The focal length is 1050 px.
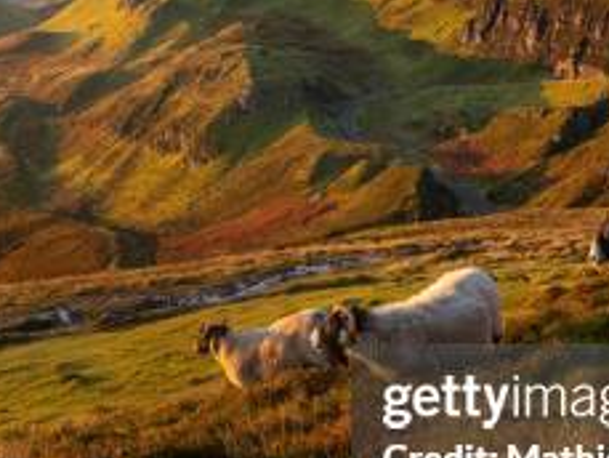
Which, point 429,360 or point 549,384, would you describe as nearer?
point 549,384

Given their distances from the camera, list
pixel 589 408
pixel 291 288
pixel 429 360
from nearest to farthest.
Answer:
pixel 589 408, pixel 429 360, pixel 291 288

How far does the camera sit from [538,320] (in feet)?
68.6

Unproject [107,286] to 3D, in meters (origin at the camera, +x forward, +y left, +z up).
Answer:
(78.68, 15.04, -4.40)

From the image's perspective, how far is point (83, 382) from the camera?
41475mm

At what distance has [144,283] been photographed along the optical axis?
77.8 metres

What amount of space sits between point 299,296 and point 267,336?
2562 centimetres

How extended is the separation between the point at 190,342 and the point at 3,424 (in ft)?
32.2

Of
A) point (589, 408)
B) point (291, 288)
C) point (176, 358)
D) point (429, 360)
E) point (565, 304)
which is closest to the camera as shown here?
point (589, 408)

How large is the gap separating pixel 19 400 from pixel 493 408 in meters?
33.6

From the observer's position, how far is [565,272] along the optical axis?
137 feet

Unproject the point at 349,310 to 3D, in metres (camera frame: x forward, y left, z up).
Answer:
(19.93, -0.82, -1.55)

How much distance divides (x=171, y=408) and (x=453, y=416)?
11.9 meters

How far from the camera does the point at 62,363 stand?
4747cm

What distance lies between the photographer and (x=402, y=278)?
53374 mm

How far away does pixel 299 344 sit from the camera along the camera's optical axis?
24016 millimetres

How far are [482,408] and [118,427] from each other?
1018 centimetres

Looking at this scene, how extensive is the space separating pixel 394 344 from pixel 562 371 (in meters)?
7.45

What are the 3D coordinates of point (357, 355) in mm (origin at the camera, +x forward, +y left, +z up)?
(18299, -895, -2204)

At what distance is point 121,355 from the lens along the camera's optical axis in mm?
45177

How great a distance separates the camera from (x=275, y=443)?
11.6 metres

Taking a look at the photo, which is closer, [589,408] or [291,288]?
[589,408]

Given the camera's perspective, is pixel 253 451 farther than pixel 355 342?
No
